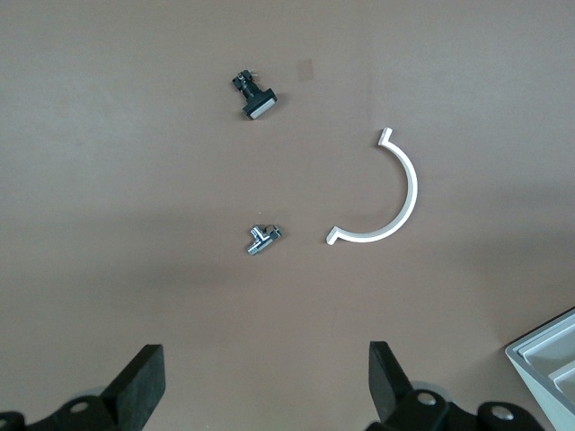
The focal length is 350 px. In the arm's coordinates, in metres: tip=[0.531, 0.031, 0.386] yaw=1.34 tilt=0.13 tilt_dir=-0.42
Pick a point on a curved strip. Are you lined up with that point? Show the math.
Curved strip: pixel (338, 233)
Spot straight below the gripper: (289, 206)
Offset right in the picture ≈ 0.075 m
Offset up in the picture ≈ -0.041 m
Picture right, in the arm's axes = (cos(yaw), sin(yaw)) = (cos(1.34), sin(1.34)) = (0.229, 0.973)
Picture up, in the arm's axes = (-sin(yaw), cos(yaw)) = (-0.973, 0.229)
Move = offset right * picture right + offset up * picture up = 0.075 * (0.229, 0.973) + (-0.041) * (-0.973, 0.229) = (0.057, 0.064) m
Goal = tip + move = (0.531, 0.031) + (0.057, 0.064) = (0.588, 0.095) m
Distance to move = sqrt(0.057^2 + 0.064^2) = 0.086 m
Lined up (within 0.02 m)? 0.086 >= 0.02, so no
